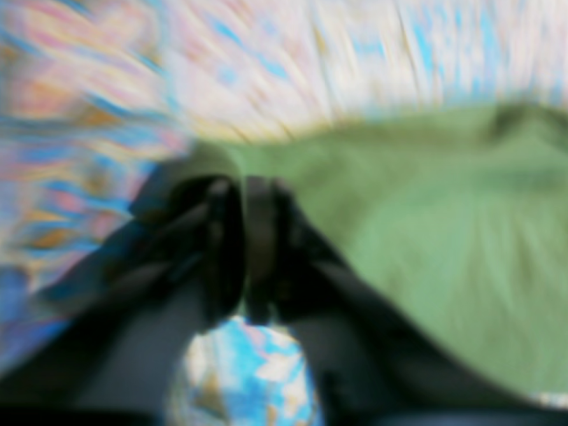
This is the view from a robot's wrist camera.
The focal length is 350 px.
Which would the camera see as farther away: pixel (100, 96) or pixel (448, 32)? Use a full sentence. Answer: Comparing pixel (448, 32) and pixel (100, 96), the more distant object is pixel (448, 32).
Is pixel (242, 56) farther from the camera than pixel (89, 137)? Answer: Yes.
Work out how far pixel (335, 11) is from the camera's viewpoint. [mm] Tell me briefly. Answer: The distance from the camera to pixel (335, 11) is 240 mm.
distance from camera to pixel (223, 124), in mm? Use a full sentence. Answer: In this image, the depth of pixel (223, 124) is roughly 186 mm.
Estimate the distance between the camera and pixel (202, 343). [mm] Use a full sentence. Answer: The distance from the camera to pixel (202, 343) comes out to 156 mm.
